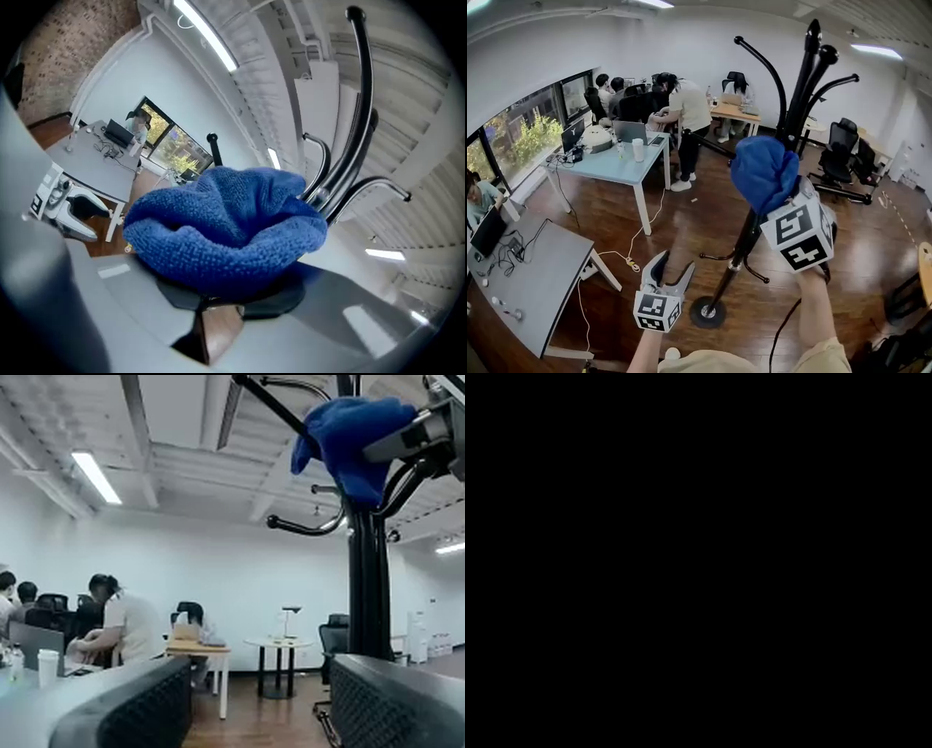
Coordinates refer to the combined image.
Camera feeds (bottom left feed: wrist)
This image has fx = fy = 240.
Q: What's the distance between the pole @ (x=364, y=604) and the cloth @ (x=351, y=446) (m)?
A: 0.18
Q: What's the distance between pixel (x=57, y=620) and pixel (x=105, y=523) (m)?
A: 2.29
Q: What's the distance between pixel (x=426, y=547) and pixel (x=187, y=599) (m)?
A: 5.11
